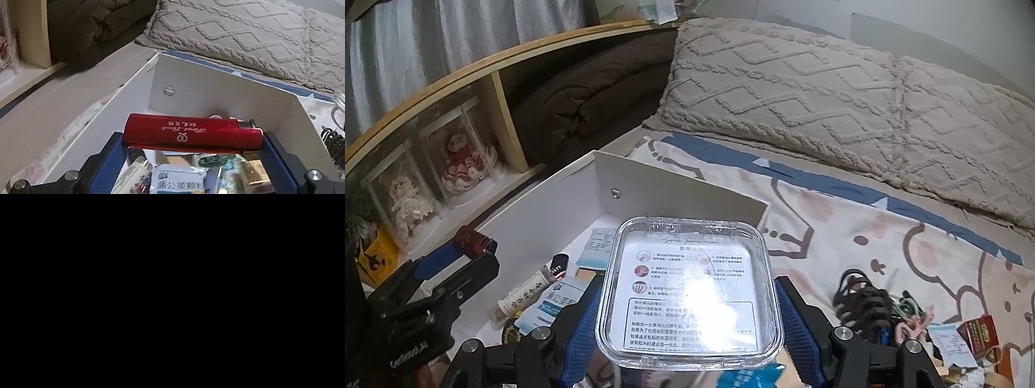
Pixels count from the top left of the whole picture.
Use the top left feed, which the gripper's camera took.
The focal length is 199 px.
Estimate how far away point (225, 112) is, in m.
0.35
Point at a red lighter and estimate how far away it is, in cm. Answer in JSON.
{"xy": [193, 133], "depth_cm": 10.4}
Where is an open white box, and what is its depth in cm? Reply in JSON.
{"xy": [225, 93], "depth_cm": 33.9}
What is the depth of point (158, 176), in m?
0.22
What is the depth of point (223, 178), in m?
0.25
